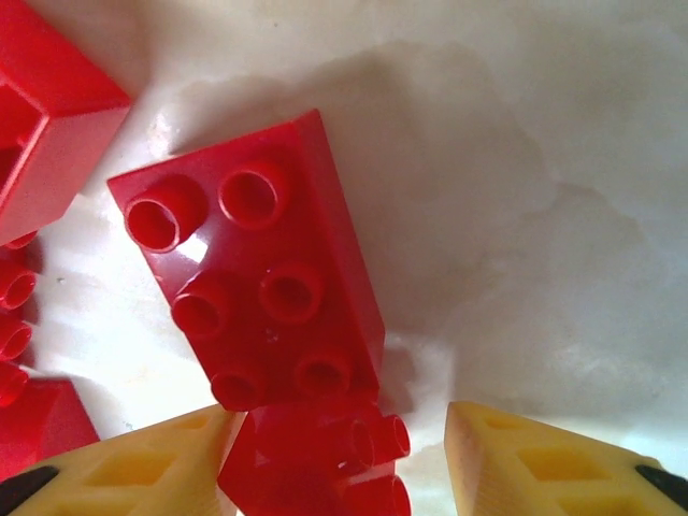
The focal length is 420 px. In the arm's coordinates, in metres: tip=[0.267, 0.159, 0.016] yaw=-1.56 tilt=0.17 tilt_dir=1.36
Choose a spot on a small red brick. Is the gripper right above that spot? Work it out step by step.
Small red brick: pixel (317, 468)
Spot straight below the gripper: (347, 422)
Gap right in the image ≈ -0.002 m
Gap up in the image ≈ 0.006 m, after correcting for the viewing angle (in raw pixels, the point is below the landing spot)
Image right, in the arm's axes = (cos(yaw), sin(yaw)) = (cos(-1.56), sin(-1.56)) = (0.011, -1.000)
Image up, in the arm's axes = (-sin(yaw), cos(yaw)) = (1.000, 0.011)
Move = gap right × image right + gap up × image up = -0.002 × (0.011, -1.000) + 0.006 × (1.000, 0.011) = (0.006, 0.002) m
Target = tip + move = (0.267, 0.159) + (0.006, 0.002) = (0.273, 0.161) m
Distance to move = √(0.006² + 0.002²) = 0.006 m
Lined up (within 0.02 m)? 0.006 < 0.02, so yes
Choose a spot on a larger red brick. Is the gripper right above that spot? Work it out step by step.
Larger red brick: pixel (263, 291)
Spot straight below the gripper: (347, 422)
Gap right in the image ≈ -0.011 m
Gap up in the image ≈ 0.039 m
Image right, in the arm's axes = (cos(yaw), sin(yaw)) = (cos(-1.56), sin(-1.56)) = (0.011, -1.000)
Image up, in the arm's axes = (-sin(yaw), cos(yaw)) = (1.000, 0.011)
Move = gap right × image right + gap up × image up = -0.011 × (0.011, -1.000) + 0.039 × (1.000, 0.011) = (0.039, 0.011) m
Target = tip + move = (0.267, 0.159) + (0.039, 0.011) = (0.306, 0.170) m
Distance to move = √(0.039² + 0.011²) = 0.041 m
Lined up (within 0.02 m)? 0.041 ≥ 0.02, so no
